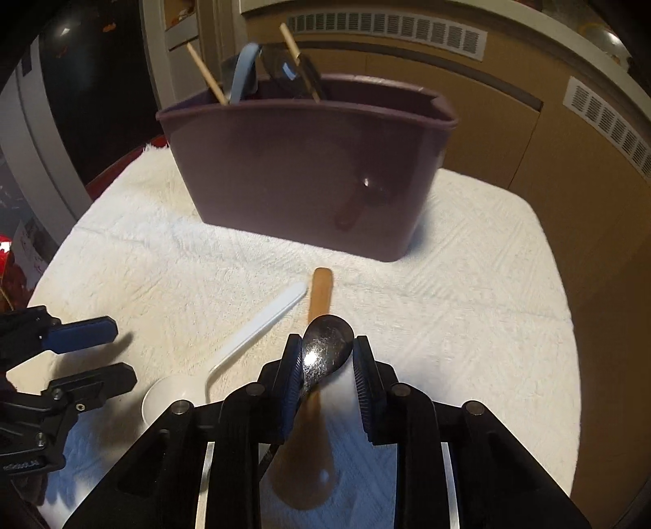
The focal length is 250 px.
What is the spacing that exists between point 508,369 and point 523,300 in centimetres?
6.3

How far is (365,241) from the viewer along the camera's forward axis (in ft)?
0.54

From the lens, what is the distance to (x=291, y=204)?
0.15 metres

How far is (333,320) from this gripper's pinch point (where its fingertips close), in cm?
1.4

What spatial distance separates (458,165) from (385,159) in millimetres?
563

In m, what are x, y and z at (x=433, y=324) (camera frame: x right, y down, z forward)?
(0.068, 0.031, 0.147)

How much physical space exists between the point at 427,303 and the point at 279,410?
120mm

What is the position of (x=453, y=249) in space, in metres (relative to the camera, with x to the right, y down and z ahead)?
(0.102, -0.021, 0.183)

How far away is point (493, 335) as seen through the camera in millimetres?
141

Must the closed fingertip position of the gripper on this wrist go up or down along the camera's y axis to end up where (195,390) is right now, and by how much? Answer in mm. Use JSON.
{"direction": "down", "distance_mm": 30}

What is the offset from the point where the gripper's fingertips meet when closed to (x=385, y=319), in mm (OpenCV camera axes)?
(35, -10, 20)

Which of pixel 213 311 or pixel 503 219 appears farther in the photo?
pixel 503 219

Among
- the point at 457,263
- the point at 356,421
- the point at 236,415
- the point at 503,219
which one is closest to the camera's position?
the point at 236,415

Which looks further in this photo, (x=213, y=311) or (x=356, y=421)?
(x=213, y=311)

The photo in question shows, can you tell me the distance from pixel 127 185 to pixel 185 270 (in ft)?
0.73

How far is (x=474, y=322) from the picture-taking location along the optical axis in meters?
0.15

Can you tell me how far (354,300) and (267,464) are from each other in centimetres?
11.0

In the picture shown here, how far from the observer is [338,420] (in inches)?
4.52

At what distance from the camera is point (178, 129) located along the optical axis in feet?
0.39

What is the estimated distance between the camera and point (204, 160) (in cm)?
13.9

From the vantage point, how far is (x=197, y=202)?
178 mm

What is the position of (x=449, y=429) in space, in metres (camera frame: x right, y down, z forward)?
(0.039, 0.049, 0.061)

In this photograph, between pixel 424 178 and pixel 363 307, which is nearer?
pixel 424 178

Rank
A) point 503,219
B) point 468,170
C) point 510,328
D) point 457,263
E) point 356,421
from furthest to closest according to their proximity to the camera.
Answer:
1. point 468,170
2. point 503,219
3. point 457,263
4. point 510,328
5. point 356,421

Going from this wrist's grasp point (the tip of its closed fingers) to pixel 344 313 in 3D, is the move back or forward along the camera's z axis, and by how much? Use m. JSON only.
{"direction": "forward", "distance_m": 0.023}

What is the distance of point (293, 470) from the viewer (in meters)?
0.10
